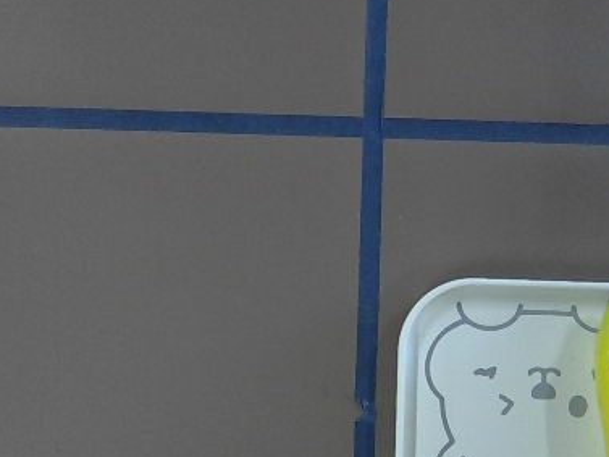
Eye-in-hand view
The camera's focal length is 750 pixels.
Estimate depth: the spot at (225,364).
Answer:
358 millimetres
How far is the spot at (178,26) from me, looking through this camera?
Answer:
368 millimetres
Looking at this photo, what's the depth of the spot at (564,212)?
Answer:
366 millimetres
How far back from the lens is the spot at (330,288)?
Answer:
361 millimetres
